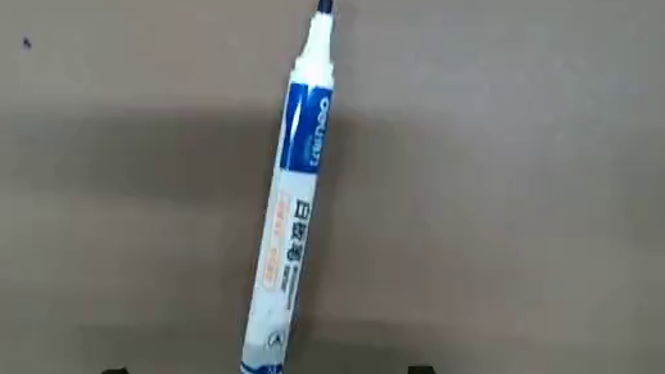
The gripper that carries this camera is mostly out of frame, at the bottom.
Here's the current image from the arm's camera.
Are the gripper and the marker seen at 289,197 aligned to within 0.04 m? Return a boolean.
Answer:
False
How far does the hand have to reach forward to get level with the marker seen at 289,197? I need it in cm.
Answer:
1.6 cm.
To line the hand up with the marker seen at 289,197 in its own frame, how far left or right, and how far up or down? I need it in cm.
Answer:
Right: 0.5 cm, then up: 5.4 cm.
